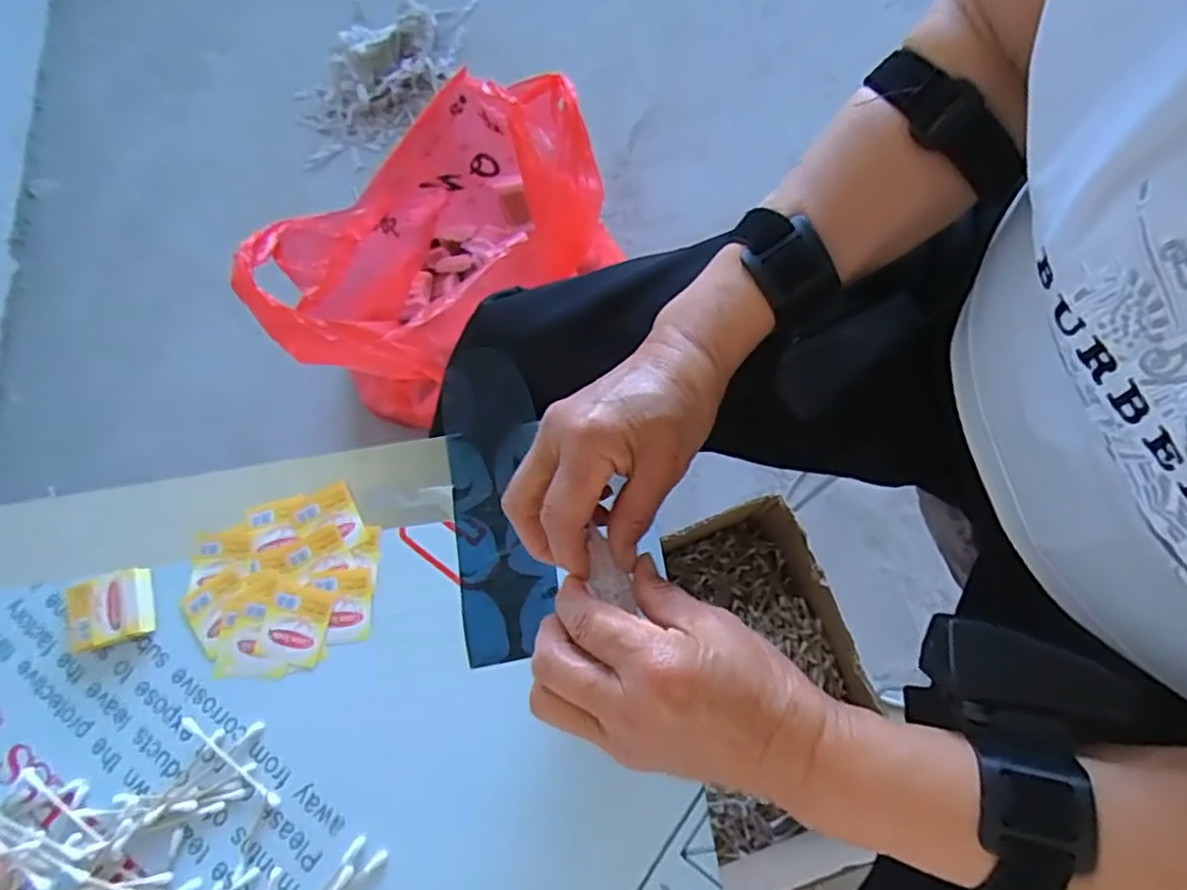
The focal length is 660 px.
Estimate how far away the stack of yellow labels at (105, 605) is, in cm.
40.5
